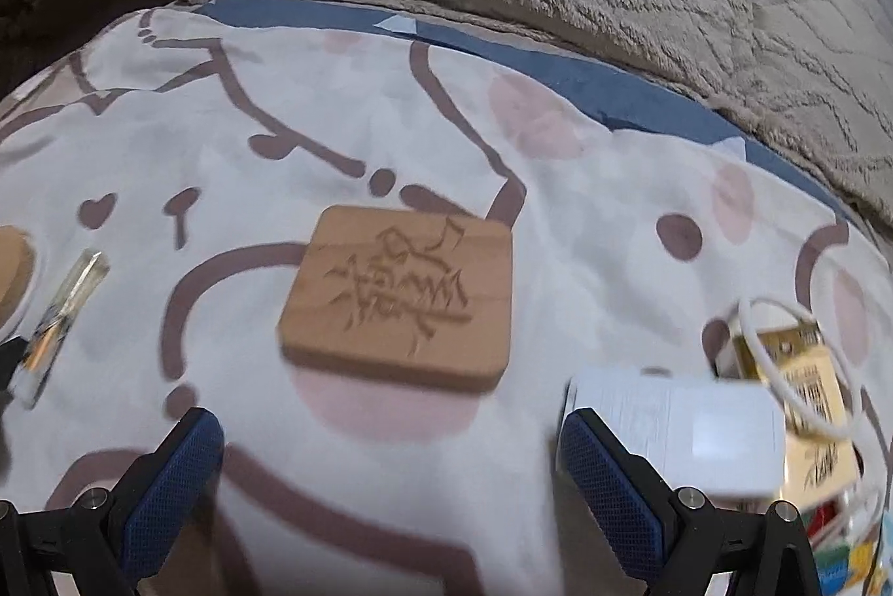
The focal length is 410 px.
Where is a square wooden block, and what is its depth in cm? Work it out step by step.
Location: (394, 295)
Edge pixels: (295, 280), (510, 310)
Span in the image = √((510 - 295)² + (310 - 280)²) = 217 px
Physical span ≈ 7.3 cm
Distance = focal length · physical span / span in the image = 410 · 7.3 / 217 = 13.8 cm
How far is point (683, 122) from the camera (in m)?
0.185
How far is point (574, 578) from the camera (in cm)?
8.8
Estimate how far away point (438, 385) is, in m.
0.124
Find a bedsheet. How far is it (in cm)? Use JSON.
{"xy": [383, 538], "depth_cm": 10.0}
